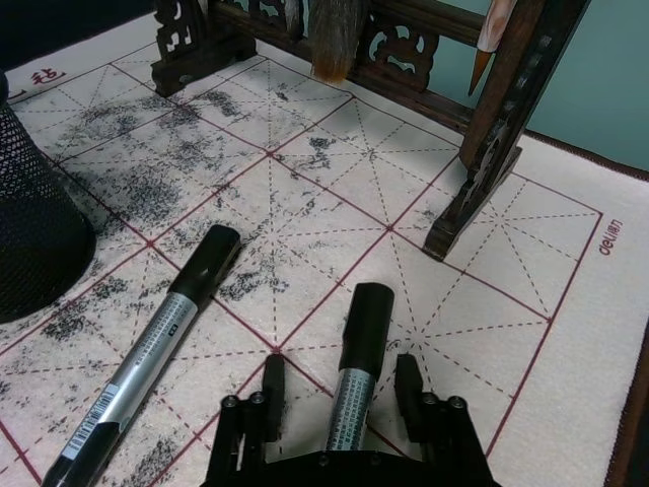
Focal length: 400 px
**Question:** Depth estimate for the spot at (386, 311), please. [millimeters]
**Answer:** 191 millimeters.

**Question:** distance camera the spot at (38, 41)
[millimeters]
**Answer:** 367 millimeters from the camera.

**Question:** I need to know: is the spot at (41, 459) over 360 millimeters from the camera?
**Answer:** nope

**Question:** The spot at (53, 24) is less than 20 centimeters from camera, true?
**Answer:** nope

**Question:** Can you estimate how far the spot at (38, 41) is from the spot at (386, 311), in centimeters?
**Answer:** About 41.0 centimeters, straight-line.

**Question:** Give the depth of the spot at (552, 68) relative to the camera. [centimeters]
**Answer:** Looks like 17.4 centimeters.

